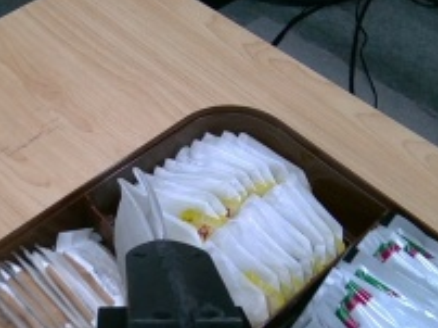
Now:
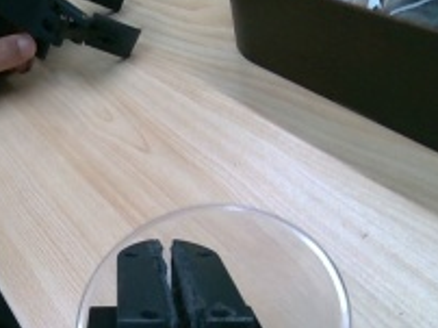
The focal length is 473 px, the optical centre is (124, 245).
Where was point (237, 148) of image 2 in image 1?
out of view
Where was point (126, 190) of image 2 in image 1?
out of view
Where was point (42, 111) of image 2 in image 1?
out of view
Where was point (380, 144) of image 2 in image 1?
out of view
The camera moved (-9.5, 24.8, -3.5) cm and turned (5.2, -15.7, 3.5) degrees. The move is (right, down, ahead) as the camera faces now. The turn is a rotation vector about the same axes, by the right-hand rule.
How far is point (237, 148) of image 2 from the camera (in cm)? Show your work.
In image 1: out of view, so can't triangulate
Depth ≈ 28.1 cm
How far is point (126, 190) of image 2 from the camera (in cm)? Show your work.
In image 1: out of view, so can't triangulate
Depth ≈ 29.0 cm
